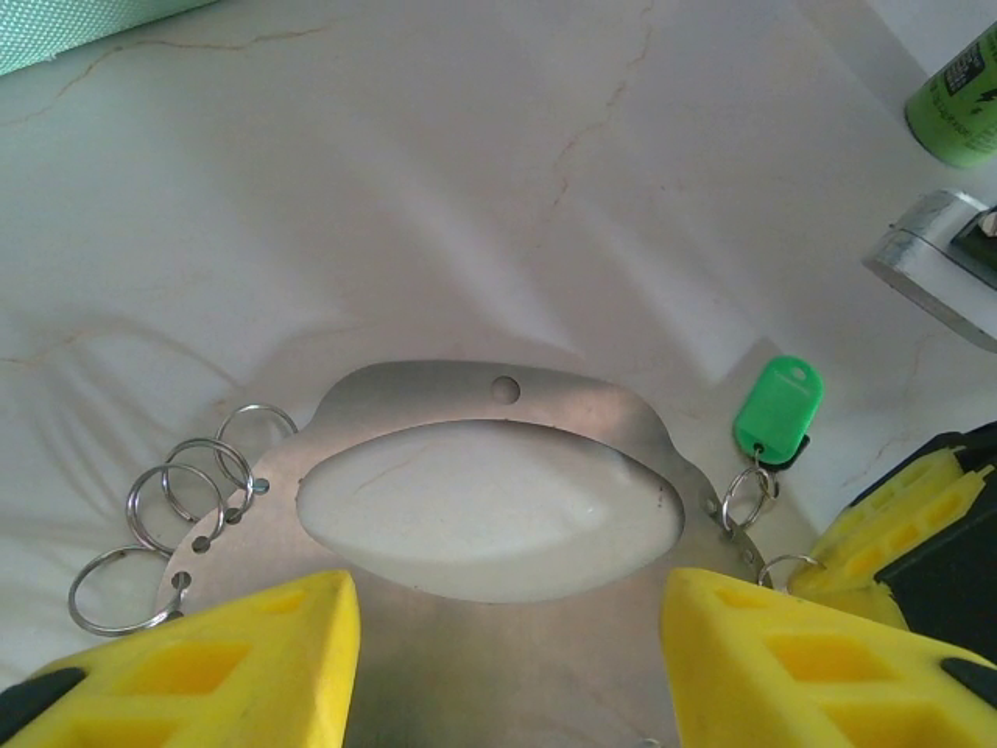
### If someone said the camera shows the green key seen at (x=781, y=405) on the gripper's right, would you disagree or agree?
agree

### If the green cylinder seen at (x=951, y=112) and the green key seen at (x=781, y=405) traded places, would the green cylinder seen at (x=951, y=112) end up to the left or right of the green key seen at (x=781, y=405)?
left

### Swiping the green cylinder seen at (x=951, y=112) toward the gripper: left or right, from the camera's view?
left

